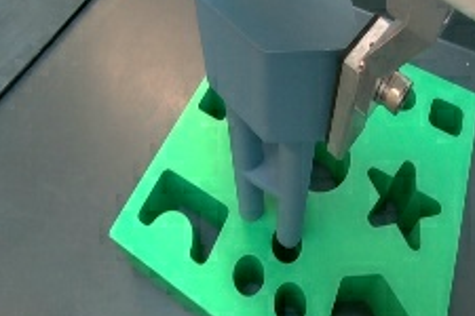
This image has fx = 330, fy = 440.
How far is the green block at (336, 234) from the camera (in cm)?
23.9
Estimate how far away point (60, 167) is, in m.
0.324
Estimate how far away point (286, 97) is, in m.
0.132
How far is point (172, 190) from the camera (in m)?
0.279
